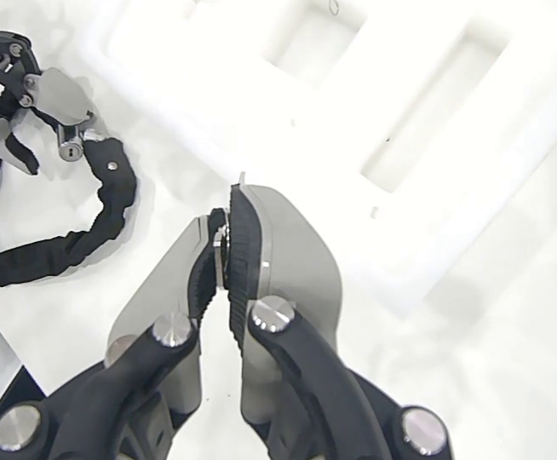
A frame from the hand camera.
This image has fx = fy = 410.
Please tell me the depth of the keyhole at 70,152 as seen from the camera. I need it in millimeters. ~313 millimeters.
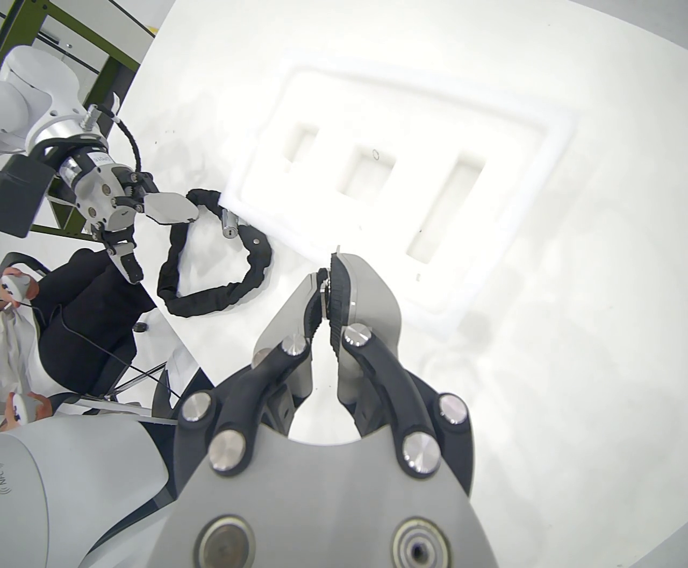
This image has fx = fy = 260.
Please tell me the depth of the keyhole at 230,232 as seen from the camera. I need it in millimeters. ~328 millimeters.
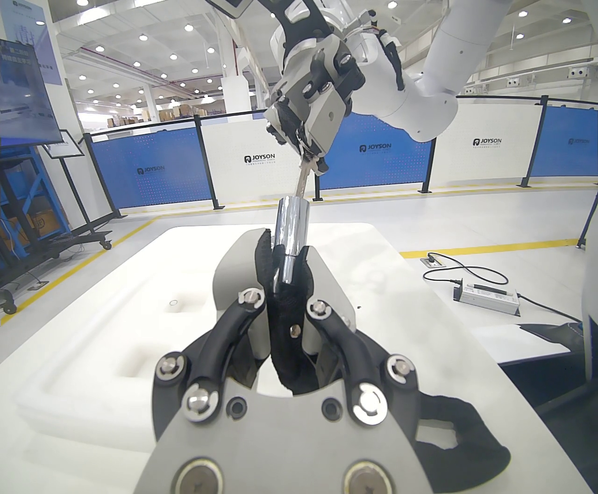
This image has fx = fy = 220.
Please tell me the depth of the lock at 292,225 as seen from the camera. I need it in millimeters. ~132 millimeters.
